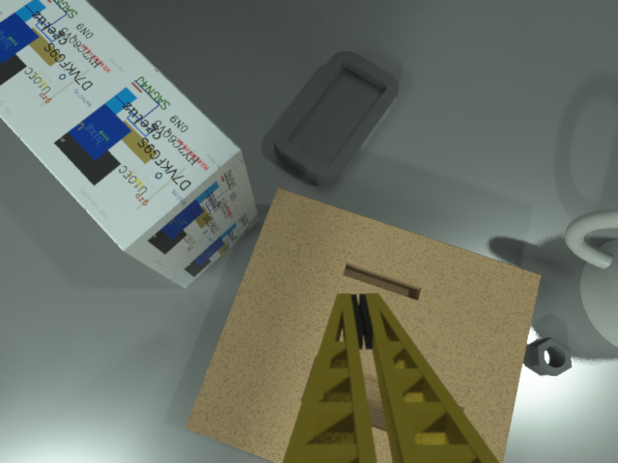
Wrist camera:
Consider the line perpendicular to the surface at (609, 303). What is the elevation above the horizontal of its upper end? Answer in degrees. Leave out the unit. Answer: 0
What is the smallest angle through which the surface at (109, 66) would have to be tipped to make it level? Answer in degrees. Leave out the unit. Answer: 0
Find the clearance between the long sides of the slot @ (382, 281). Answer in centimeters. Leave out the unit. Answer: 0.8
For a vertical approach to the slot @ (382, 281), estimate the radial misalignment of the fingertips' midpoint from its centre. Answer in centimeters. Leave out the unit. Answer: 4.1
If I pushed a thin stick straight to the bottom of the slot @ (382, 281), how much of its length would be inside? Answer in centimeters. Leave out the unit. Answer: 0.9
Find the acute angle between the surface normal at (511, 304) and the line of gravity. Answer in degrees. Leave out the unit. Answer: 0
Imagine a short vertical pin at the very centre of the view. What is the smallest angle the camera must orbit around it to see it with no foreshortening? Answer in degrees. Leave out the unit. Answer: 75
